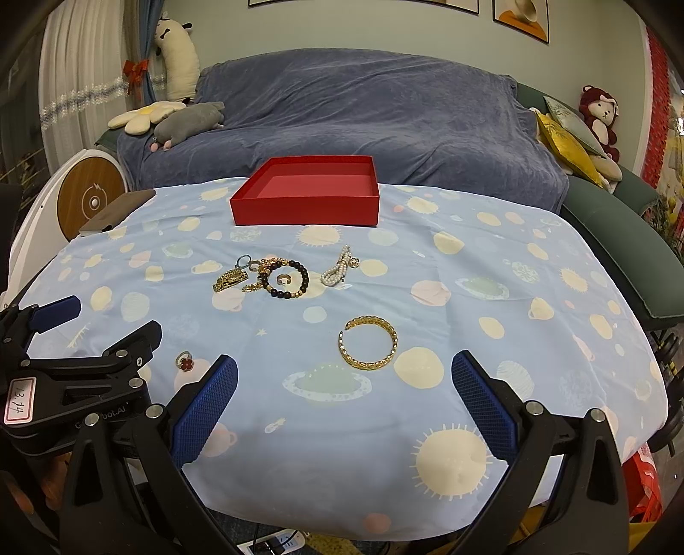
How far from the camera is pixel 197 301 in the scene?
0.282m

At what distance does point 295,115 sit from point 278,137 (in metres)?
0.321

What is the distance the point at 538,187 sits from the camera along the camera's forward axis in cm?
85.9

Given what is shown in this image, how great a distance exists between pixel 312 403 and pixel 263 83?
169.7cm

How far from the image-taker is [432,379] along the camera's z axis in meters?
0.216

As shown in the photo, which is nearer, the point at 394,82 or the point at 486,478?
the point at 486,478

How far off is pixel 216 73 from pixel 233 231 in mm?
1671

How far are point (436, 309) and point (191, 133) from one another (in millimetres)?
1431

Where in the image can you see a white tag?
(18, 400)

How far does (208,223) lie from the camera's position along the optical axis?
1.391 feet

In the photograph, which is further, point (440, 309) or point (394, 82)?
point (394, 82)

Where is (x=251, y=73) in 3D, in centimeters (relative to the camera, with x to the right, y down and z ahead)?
(-57.3, -128.4, 121.3)

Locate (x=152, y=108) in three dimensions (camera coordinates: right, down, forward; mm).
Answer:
(-1107, -983, 990)

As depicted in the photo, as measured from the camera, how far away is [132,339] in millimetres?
109

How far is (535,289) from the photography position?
30.6 cm

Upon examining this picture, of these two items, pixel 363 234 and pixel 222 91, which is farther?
pixel 222 91

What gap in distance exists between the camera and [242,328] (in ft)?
0.844

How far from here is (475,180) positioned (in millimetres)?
895
